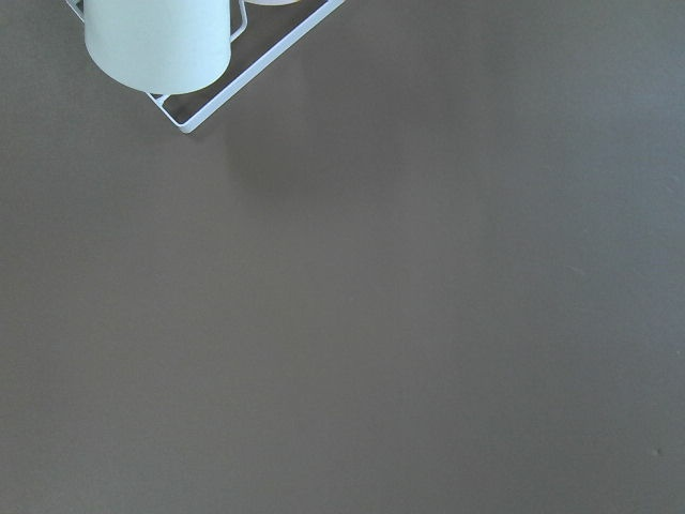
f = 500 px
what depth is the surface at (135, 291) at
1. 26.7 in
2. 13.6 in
2
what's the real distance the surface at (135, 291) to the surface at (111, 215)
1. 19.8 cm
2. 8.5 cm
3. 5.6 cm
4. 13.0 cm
3
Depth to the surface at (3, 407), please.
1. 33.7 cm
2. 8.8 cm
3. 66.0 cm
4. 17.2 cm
1
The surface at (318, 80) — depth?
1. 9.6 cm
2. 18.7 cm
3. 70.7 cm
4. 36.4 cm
4
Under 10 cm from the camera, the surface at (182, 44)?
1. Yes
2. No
2
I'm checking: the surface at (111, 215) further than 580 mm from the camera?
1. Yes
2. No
2
